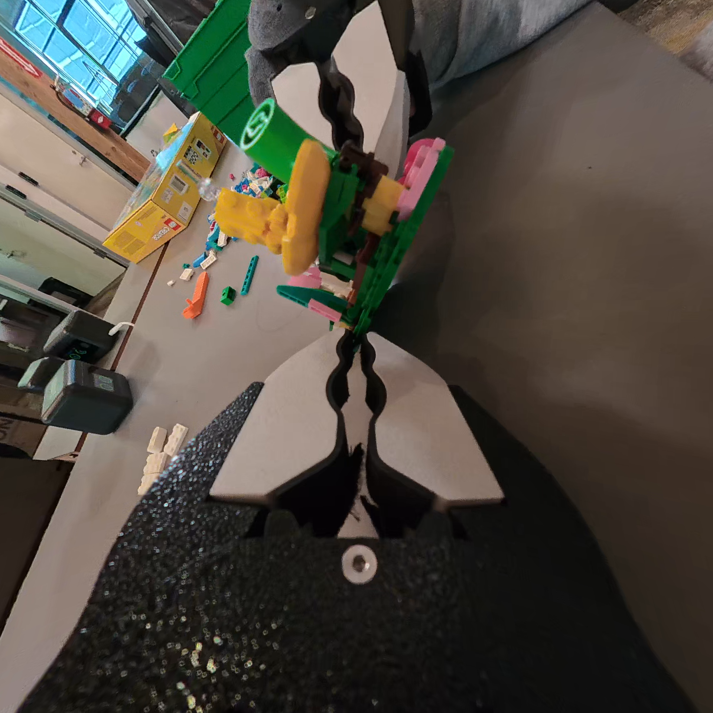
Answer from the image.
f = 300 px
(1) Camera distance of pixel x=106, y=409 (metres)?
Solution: About 0.31 metres
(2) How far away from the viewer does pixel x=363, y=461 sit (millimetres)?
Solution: About 150 millimetres
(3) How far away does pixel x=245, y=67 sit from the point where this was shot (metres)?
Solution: About 0.41 metres
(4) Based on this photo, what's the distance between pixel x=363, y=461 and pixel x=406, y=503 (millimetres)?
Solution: About 83 millimetres
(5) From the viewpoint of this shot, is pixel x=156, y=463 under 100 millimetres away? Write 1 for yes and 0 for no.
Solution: 0
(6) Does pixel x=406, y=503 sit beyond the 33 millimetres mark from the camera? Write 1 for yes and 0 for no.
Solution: 1
